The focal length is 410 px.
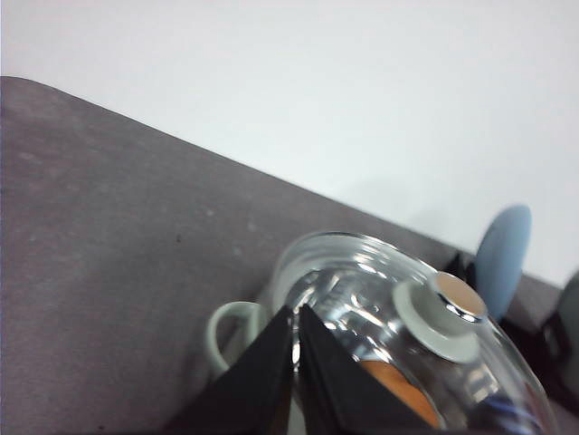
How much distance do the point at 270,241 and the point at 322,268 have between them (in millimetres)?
253

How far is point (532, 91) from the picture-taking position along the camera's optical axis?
72.7 cm

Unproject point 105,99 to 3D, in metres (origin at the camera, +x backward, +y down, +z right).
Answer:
(-0.708, -0.201, -0.335)

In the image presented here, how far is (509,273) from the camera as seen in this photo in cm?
52.0

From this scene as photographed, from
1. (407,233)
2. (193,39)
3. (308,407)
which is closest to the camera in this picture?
(308,407)

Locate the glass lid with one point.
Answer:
[362, 290]

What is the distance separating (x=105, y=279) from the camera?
0.422 meters

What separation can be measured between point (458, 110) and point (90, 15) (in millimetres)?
627

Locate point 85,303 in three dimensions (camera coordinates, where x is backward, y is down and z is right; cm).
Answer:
(-38.8, 8.1, -20.3)

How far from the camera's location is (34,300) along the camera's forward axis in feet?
1.208

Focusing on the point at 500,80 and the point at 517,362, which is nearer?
the point at 517,362

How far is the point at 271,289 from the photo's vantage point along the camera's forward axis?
0.294m

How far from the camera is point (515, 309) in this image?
789 millimetres

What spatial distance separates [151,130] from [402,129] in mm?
451

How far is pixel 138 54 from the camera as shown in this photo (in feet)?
2.201

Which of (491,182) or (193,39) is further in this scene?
(491,182)

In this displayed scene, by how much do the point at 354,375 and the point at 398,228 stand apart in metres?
0.800

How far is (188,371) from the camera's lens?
14.91 inches
